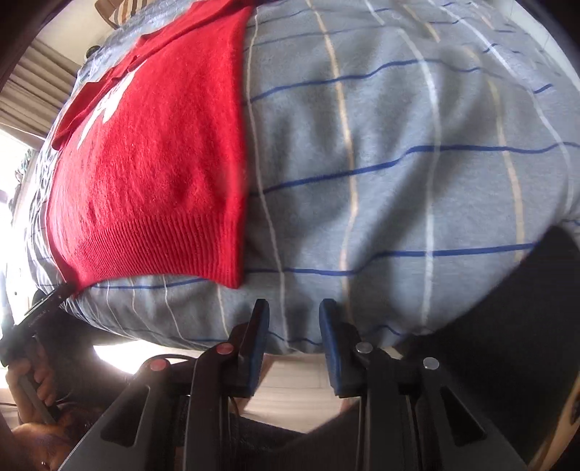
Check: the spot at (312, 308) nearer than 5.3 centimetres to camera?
no
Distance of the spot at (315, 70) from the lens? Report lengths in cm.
8.0 centimetres
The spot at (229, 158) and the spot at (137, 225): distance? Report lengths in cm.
7.2 centimetres
